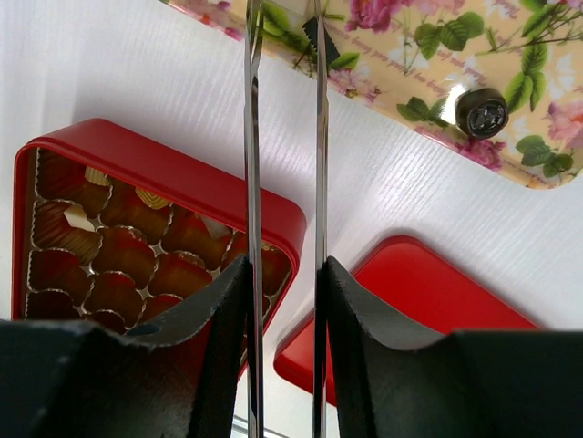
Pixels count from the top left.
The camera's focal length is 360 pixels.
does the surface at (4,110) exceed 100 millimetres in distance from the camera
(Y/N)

Y

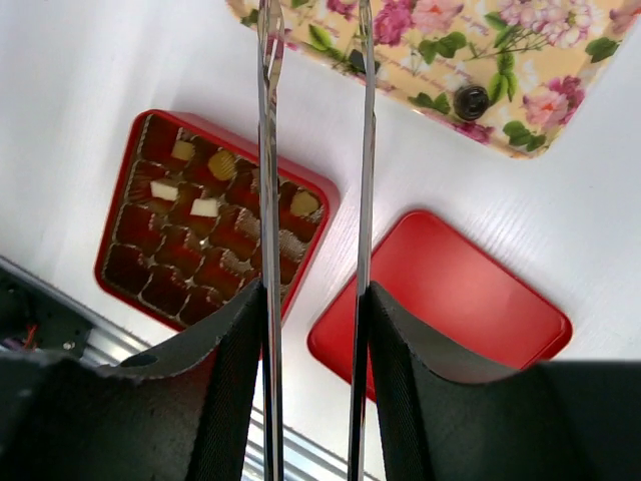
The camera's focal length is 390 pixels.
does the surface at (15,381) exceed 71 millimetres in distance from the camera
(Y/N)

N

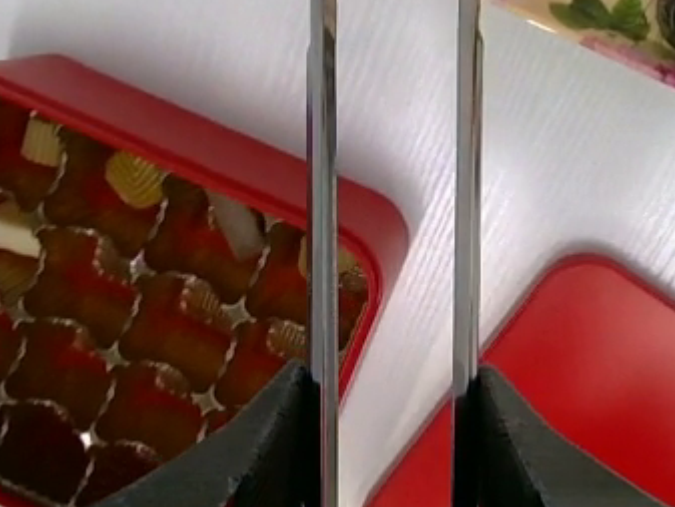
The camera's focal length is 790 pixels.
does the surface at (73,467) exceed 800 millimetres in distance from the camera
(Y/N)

N

